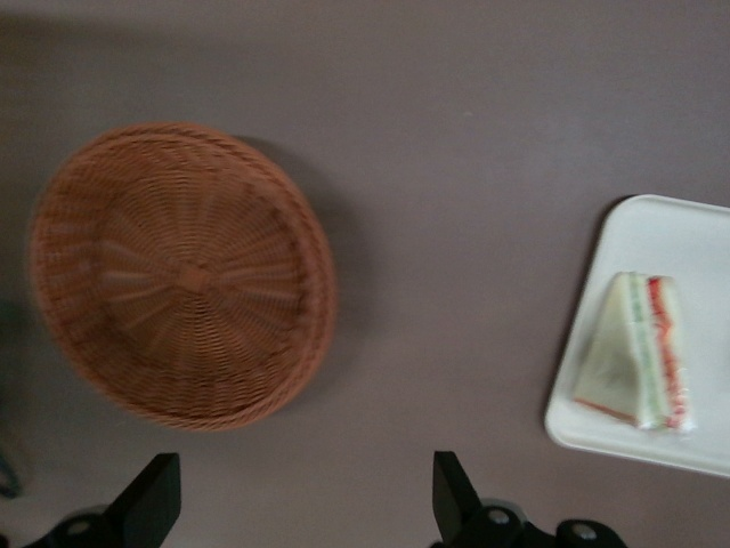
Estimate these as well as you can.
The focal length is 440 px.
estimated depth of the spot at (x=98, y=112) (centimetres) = 43
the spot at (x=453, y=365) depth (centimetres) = 46
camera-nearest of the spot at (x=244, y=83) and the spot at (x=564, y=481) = spot at (x=244, y=83)
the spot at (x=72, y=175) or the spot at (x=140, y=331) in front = spot at (x=72, y=175)
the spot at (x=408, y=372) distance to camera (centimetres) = 47
